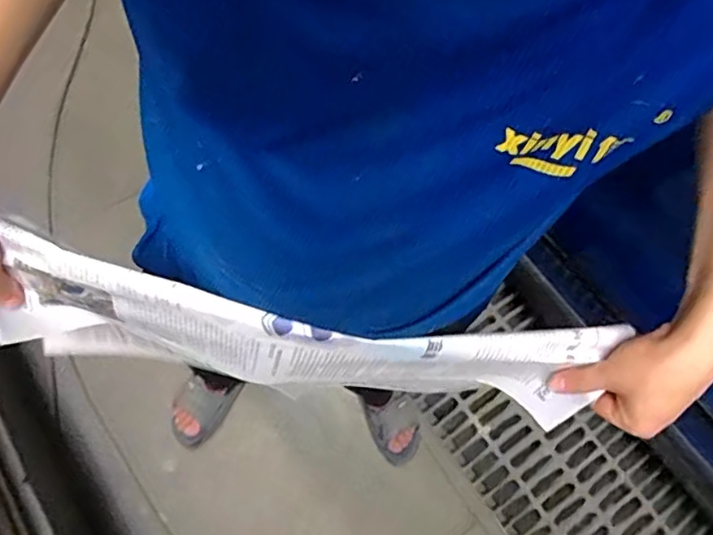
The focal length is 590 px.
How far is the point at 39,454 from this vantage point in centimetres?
126.7

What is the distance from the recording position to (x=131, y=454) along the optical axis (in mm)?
1320

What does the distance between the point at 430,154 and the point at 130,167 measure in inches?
54.55

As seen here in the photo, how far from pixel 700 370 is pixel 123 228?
55.52 inches

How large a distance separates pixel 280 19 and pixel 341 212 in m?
0.118

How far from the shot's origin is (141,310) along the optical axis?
1.479 feet

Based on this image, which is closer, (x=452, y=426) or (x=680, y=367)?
(x=680, y=367)

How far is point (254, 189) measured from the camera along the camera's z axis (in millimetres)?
345

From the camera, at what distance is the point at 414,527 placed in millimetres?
1320

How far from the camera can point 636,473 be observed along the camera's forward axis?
1.387 metres

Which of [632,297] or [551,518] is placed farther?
[551,518]

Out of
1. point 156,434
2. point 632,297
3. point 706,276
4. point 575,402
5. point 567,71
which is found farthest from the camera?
point 156,434

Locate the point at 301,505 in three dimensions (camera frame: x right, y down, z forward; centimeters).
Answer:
(-12.6, 54.0, 133.1)

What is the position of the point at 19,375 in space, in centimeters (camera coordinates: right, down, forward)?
(-73.9, 23.6, 127.9)

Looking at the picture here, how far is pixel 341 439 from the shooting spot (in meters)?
1.395

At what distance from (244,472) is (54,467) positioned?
1.353 ft

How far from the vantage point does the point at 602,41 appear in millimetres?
250

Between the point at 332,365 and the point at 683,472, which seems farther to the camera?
the point at 683,472

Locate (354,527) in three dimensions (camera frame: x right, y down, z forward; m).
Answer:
(-0.004, 0.583, 1.319)

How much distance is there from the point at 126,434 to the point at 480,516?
0.822 meters

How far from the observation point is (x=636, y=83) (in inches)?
10.32

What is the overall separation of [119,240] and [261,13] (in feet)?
4.610

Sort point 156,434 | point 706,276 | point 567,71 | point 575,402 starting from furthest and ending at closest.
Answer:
point 156,434
point 575,402
point 706,276
point 567,71
